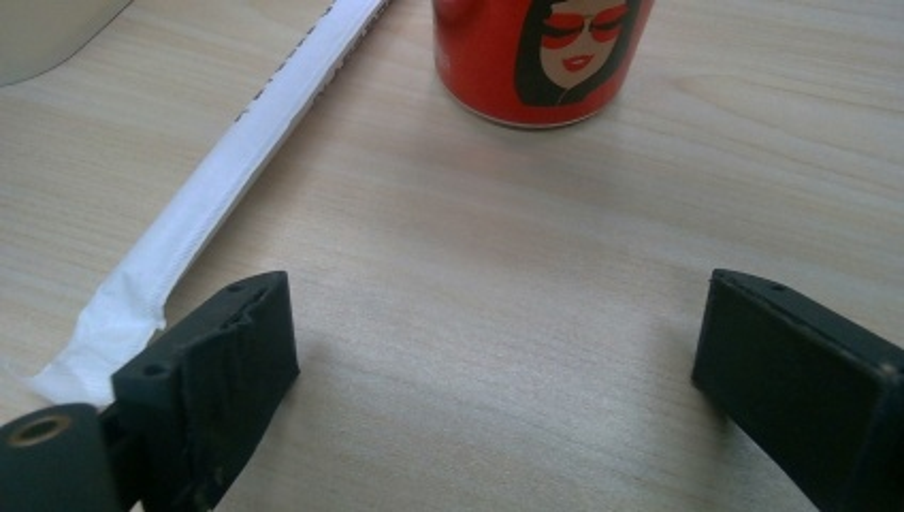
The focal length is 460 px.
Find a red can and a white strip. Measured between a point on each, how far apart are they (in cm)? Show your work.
Red can: at (536, 56), depth ≈ 11.0 cm
White strip: at (120, 318), depth ≈ 9.3 cm
Offset in the image plane ≈ 10.6 cm
Depth offset = 11.0 - 9.3 = 1.7 cm
Total distance = √(offset in the image plane² + depth offset²) = √(10.6² + 1.7²) = 10.7 cm
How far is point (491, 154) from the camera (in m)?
0.13
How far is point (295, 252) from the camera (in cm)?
11.5
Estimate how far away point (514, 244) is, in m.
0.12
